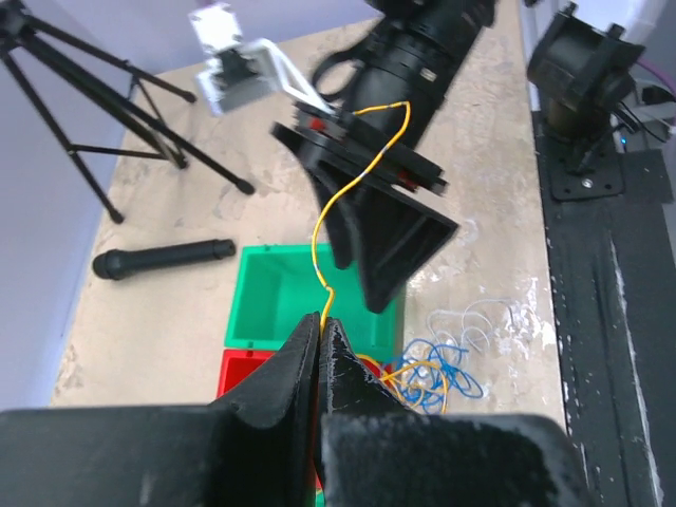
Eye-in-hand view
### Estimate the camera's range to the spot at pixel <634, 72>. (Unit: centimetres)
47.9

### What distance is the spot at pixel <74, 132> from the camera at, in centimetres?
71.7

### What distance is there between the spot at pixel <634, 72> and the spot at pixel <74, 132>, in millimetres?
851

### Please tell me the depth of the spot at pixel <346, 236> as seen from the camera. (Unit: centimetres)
31.9

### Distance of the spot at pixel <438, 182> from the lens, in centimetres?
25.0

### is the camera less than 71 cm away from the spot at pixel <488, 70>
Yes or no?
yes

